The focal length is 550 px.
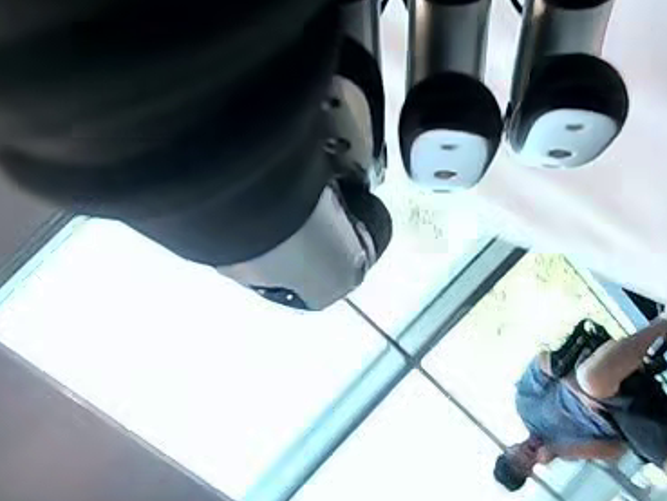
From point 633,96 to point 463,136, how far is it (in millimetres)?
137

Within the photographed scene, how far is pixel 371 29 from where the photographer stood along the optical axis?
10.2cm

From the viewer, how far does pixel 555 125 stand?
0.331ft

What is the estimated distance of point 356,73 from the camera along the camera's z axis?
0.097 metres

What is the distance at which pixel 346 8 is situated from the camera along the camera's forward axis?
0.316 ft

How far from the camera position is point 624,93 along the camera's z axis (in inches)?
3.87

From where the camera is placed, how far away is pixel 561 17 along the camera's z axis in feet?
0.308

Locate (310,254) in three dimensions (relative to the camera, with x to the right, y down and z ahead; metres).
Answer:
(-0.004, 0.001, 0.090)

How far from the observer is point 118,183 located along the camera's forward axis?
0.065 m

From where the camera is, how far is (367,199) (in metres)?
0.109

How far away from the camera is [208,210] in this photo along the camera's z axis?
7.1 cm

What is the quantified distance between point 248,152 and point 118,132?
0.54 inches

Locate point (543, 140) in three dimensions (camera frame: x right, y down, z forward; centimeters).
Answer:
(4.2, -2.2, 10.5)

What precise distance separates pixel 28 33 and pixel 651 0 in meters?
0.183

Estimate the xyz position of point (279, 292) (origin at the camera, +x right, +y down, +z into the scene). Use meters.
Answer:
(-0.009, 0.007, 0.097)

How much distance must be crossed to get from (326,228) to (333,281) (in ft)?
0.042
